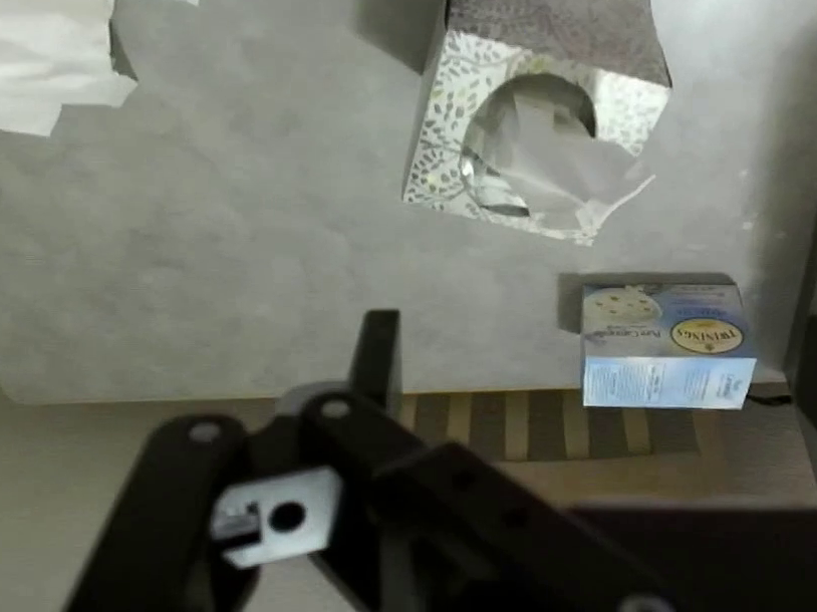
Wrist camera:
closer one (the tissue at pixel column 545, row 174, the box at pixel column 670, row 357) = tissue
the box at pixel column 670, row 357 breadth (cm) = 12.6
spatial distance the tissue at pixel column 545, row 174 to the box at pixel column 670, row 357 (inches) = 11.2
